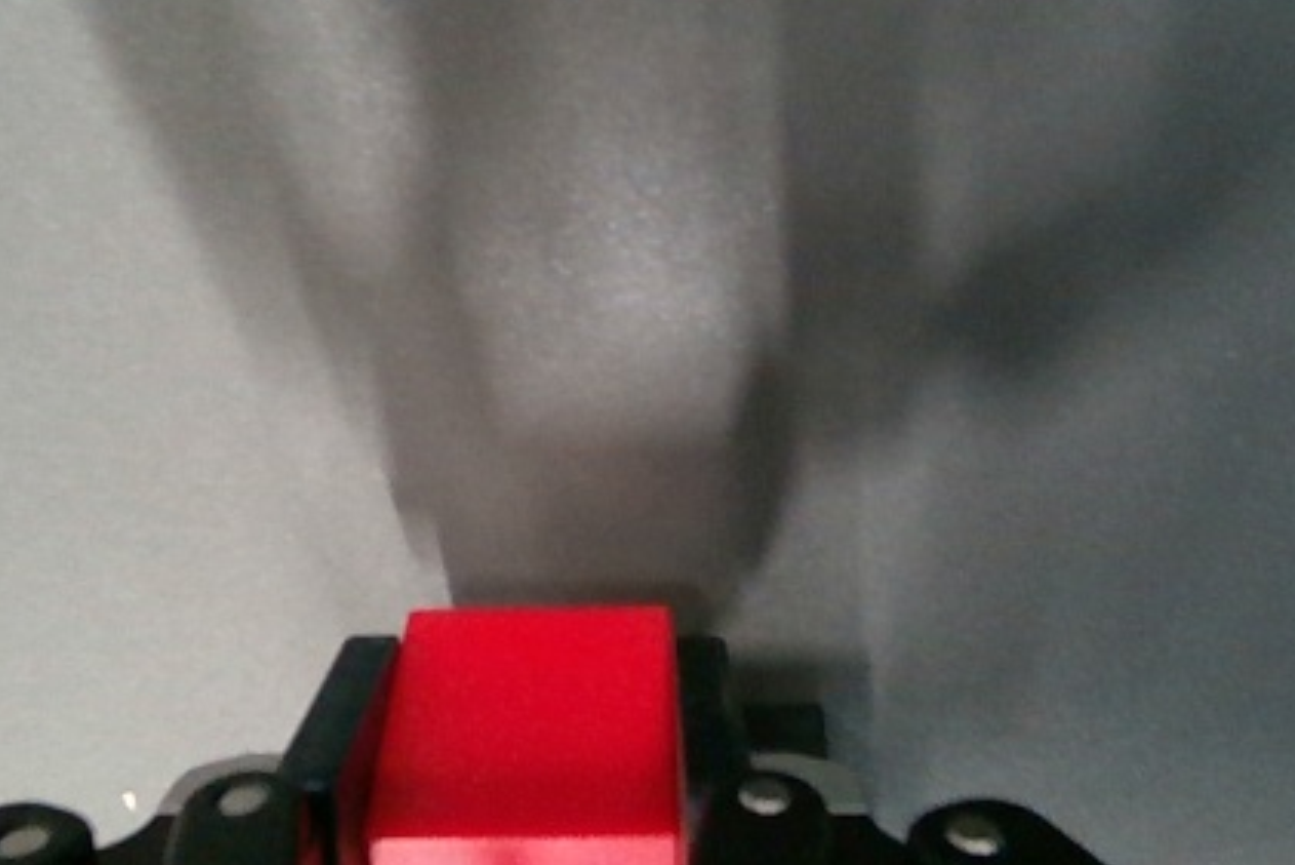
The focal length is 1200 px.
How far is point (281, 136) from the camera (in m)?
0.133
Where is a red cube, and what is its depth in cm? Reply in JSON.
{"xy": [527, 823], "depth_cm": 12.6}
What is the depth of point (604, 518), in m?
0.161
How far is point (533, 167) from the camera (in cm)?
13.3
